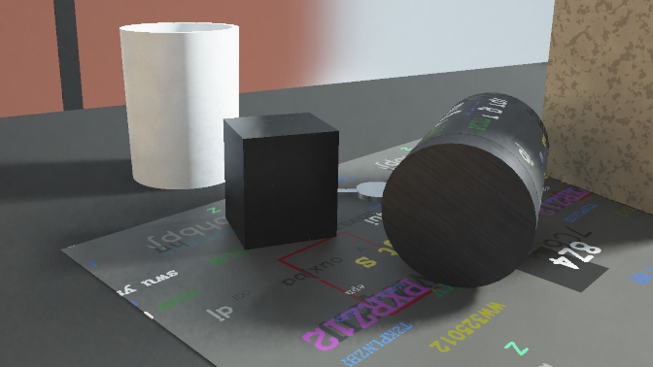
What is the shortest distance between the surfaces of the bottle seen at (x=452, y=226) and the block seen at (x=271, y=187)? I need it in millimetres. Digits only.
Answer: 27
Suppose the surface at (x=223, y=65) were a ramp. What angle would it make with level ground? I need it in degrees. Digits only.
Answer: 89
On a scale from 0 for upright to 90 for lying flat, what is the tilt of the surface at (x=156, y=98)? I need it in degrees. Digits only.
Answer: 1
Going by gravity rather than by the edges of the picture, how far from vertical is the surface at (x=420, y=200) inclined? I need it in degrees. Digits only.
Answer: 0
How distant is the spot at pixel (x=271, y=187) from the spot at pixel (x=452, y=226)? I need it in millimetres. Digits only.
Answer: 78
